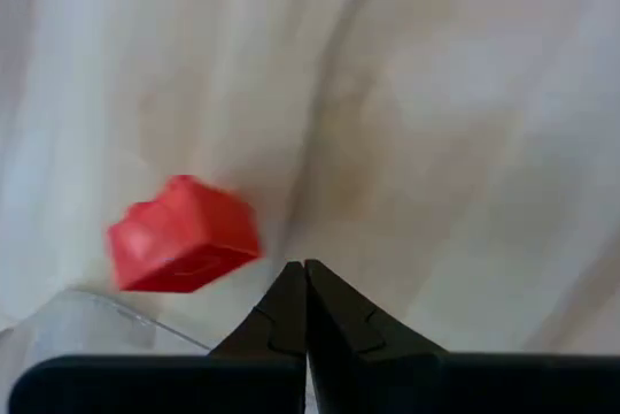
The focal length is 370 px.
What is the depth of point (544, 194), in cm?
11.0
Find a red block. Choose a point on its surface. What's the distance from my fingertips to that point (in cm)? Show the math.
Where the fingertips would meet: pixel (303, 275), depth ≈ 11.0 cm
Red block: pixel (183, 239), depth ≈ 9.5 cm
Ahead = object depth − fingertip depth = 9.5 − 11.0 = -1.5 cm
Right of the fingertips ≈ -3.2 cm
Down from the fingertips ≈ -1.2 cm
Total distance = √(ahead² + right² + down²) = √((-1.5)² + (-3.2)² + (-1.2)²) = 3.7 cm
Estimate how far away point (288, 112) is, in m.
0.11
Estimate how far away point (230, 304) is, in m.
0.14
